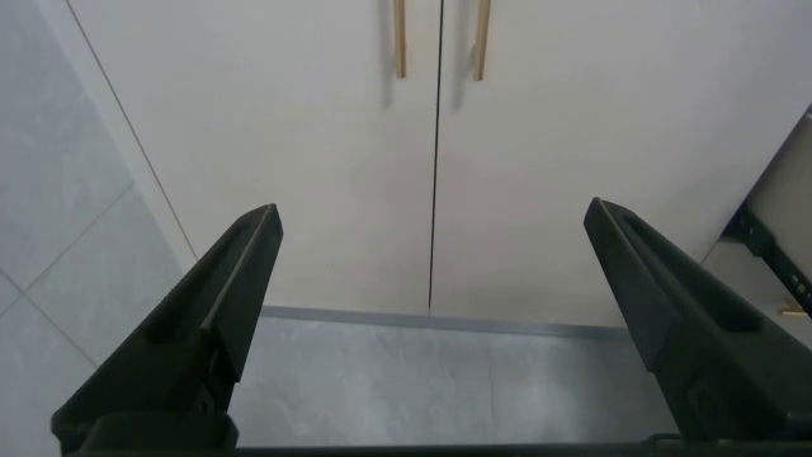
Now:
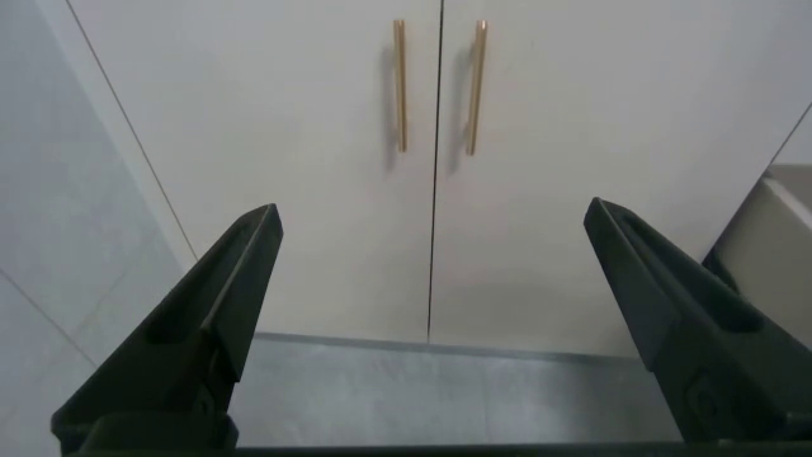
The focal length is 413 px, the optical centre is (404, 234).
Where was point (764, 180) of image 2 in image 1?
[807, 117]
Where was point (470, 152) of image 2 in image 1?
[476, 80]
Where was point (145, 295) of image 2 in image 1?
[120, 254]
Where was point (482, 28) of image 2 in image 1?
out of view
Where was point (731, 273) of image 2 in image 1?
[767, 226]
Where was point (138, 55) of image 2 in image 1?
out of view
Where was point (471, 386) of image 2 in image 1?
[475, 364]
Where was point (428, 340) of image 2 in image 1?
[429, 312]
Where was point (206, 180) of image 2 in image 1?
[185, 125]
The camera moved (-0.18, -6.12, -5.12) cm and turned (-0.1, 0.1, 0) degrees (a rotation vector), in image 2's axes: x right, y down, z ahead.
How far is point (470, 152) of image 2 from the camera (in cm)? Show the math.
Same point in image 1: (476, 80)
Lens distortion: small
Corrected for the turn = (476, 80) rotated by (0.1, -0.1, 0) degrees = (475, 79)
Shift in y = 79 - 152 = -73 px
Pixels from centre = 79 - 234 = -155 px
Depth = (focal length × move down - pixels from centre × move ahead) / shift = (413 × (-6.12) - (-155) × (-5.12)) / (-73) = (-2527.56 - 793.6) / (-73) = -3321.16 / (-73) = 45.5 cm
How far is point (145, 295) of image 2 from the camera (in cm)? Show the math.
Same point in image 1: (120, 254)
Lens distortion: small
Corrected for the turn = (120, 254) rotated by (0.1, -0.1, 0) degrees = (119, 253)
Shift in y = 253 - 295 = -42 px
Pixels from centre = 253 - 234 = 19 px
Depth = (focal length × move down - pixels from centre × move ahead) / shift = (413 × (-6.12) - 19 × (-5.12)) / (-42) = (-2527.56 - (-97.28)) / (-42) = -2430.28 / (-42) = 57.9 cm
